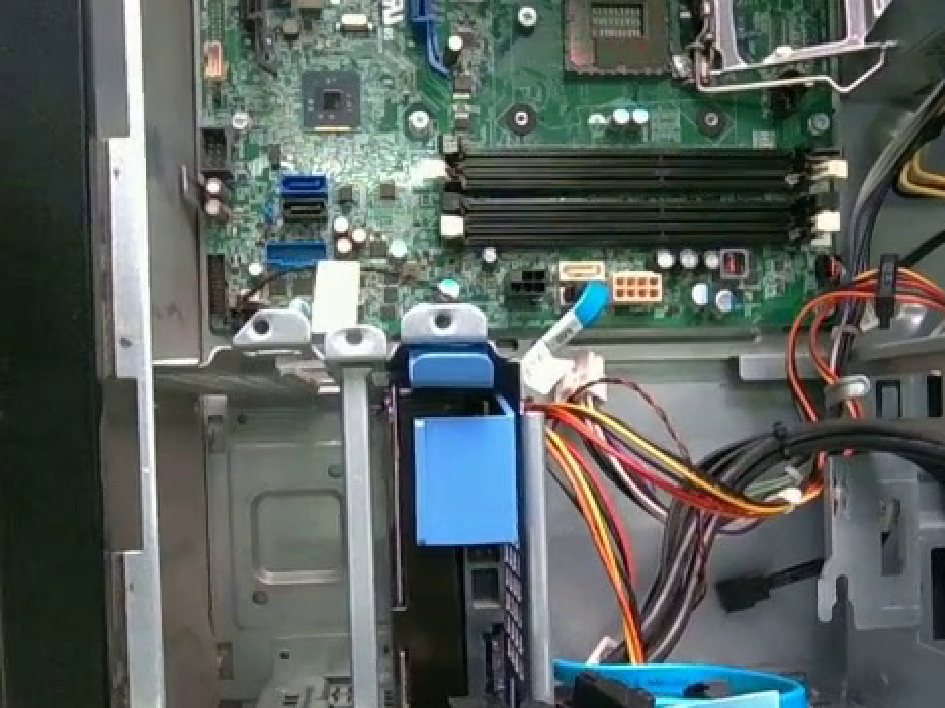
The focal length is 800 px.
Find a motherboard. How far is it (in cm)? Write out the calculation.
Position in the image: (464, 114)
Edge pixels: (201, 132), (832, 132)
Span in the image = 832 - 201 = 631 px
Real span: about 24.5 cm
Depth = focal length * real span / span in the image = 800 * 24.5 / 631 = 31.1 cm
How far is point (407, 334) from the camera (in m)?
0.16
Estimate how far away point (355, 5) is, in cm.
30.4
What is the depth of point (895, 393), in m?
0.29
